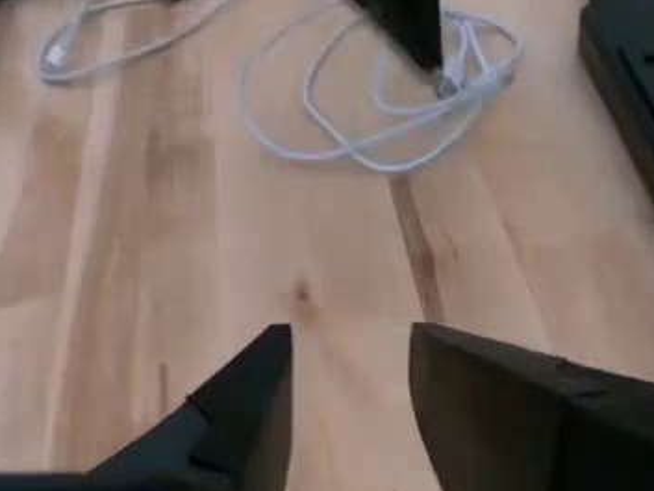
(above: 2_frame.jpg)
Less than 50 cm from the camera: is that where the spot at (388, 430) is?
yes

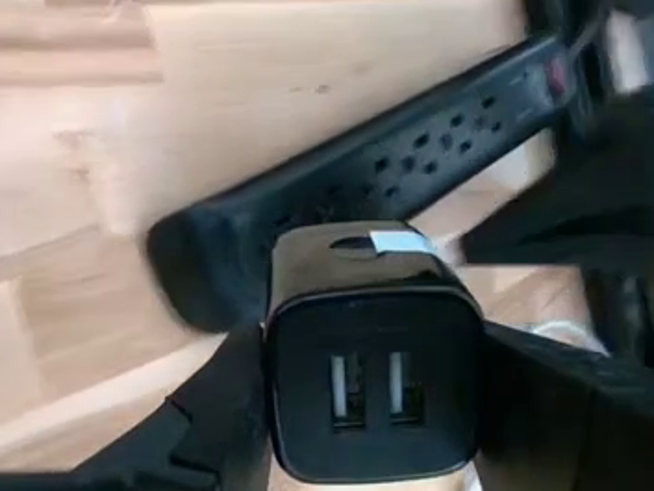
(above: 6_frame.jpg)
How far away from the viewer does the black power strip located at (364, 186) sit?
approx. 26.4 cm

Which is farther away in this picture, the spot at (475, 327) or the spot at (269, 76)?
the spot at (269, 76)

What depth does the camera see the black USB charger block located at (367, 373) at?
approx. 9.1 cm

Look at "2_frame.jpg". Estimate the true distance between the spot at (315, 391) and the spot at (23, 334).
approx. 16.2 cm

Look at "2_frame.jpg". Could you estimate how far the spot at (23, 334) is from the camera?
approx. 30.1 cm

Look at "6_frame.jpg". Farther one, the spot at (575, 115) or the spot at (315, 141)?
the spot at (575, 115)

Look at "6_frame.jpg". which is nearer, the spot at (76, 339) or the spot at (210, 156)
the spot at (76, 339)

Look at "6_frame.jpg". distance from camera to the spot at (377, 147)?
approx. 26.9 cm

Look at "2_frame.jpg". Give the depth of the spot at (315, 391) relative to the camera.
approx. 24.9 cm

